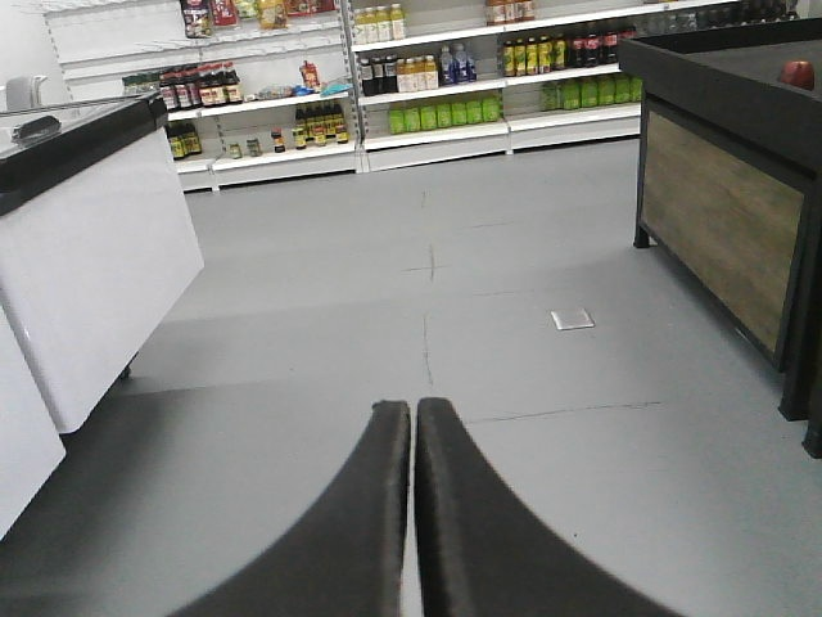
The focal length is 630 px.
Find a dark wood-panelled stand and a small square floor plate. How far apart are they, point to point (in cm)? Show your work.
Dark wood-panelled stand: at (728, 202), depth ≈ 165.1 cm
Small square floor plate: at (574, 318), depth ≈ 202.6 cm
Gap in the image plane ≈ 43.4 cm
Depth gap = 202.6 - 165.1 = 37.5 cm
Total distance = sqrt(gap in the image plane^2 + depth gap^2) = sqrt(43.4^2 + 37.5^2) = 57.4 cm
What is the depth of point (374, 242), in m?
2.85
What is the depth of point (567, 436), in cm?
152.9
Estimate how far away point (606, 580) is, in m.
0.06
